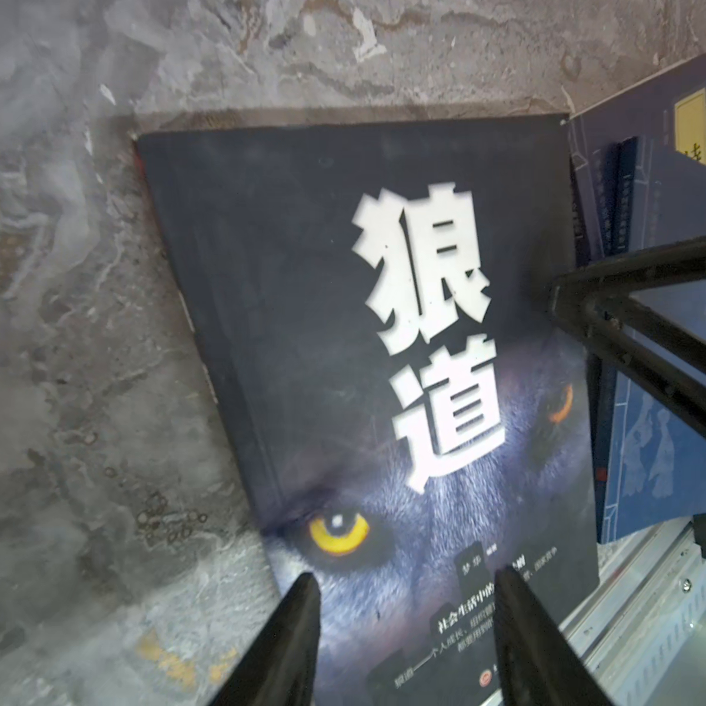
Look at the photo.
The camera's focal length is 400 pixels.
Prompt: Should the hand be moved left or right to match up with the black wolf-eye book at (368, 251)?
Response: The black wolf-eye book at (368, 251) is positioned to the gripper's left.

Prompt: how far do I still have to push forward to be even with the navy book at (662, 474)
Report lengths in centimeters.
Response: Looking down the gripper's axis, the fingertips are behind the navy book at (662, 474) by 10.1 centimeters.

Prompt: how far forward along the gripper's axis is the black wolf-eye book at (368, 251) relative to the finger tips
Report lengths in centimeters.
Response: The fingertips would draw level with the black wolf-eye book at (368, 251) after a forward move of 5.5 centimeters.

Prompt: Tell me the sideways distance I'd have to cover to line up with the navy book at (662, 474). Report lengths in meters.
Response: With respect to the gripper tips, the lateral displacement of the navy book at (662, 474) is 0.137 meters to the right.

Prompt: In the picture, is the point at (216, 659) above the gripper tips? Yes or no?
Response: No.

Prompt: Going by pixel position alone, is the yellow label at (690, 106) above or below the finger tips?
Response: In the image, the yellow label at (690, 106) is above the finger tips.

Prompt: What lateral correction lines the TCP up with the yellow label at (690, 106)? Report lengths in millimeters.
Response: The left-right offset of the yellow label at (690, 106) with respect to the end effector is 145 millimeters to the right.

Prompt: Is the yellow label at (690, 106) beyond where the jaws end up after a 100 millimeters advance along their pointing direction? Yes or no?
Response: yes

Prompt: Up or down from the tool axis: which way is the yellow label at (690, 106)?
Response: For pointing at the yellow label at (690, 106), the required vertical shift in the tool frame is up.

